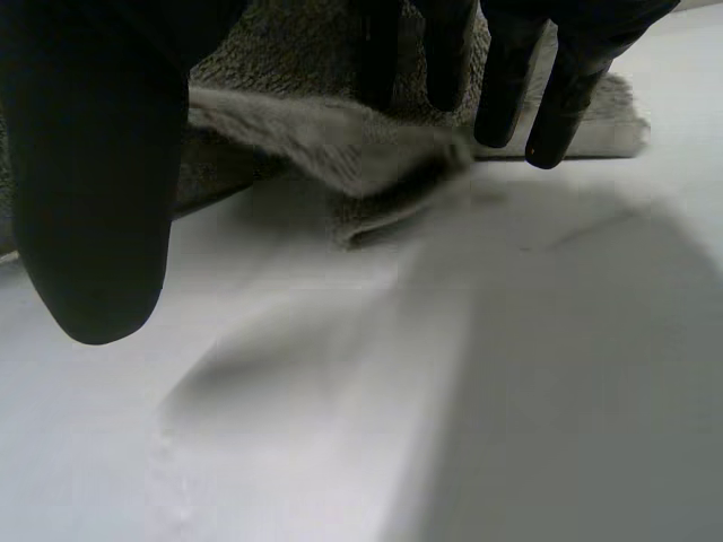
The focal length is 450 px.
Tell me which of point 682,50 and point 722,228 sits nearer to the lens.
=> point 722,228
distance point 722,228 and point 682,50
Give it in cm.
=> 24.6
